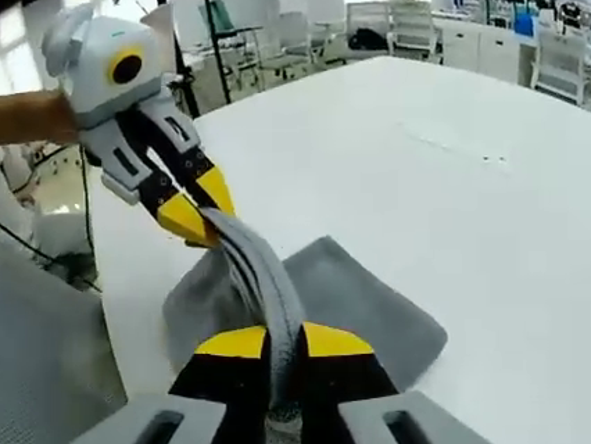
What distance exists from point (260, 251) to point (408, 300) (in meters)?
0.187

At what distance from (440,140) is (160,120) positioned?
0.478 metres

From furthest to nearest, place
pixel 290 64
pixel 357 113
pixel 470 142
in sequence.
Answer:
pixel 290 64 → pixel 357 113 → pixel 470 142

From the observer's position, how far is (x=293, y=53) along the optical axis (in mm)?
3103

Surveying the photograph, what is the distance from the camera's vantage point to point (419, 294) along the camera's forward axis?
271mm

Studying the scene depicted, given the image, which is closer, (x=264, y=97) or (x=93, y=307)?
(x=93, y=307)

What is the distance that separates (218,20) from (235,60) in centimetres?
55.4

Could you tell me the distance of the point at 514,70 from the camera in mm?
1715

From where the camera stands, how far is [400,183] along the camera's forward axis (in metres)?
0.409

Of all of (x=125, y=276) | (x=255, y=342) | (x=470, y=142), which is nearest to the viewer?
(x=255, y=342)

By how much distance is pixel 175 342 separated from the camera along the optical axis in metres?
0.258

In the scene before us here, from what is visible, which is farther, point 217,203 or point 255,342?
point 217,203

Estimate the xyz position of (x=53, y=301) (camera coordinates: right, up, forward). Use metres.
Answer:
(-0.272, -0.101, 0.243)

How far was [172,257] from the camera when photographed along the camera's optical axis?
14.42 inches

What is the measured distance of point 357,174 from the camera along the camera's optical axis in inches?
17.52

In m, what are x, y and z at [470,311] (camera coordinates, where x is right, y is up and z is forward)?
(0.173, -0.091, 0.243)

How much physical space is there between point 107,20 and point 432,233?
382mm

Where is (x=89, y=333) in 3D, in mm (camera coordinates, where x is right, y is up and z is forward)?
(-235, -138, 263)

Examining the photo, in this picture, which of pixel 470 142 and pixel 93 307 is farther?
pixel 470 142

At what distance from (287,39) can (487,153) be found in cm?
352.1

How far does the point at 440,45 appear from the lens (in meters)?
2.202

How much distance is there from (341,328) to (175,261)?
0.742 feet

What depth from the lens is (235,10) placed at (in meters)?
3.825
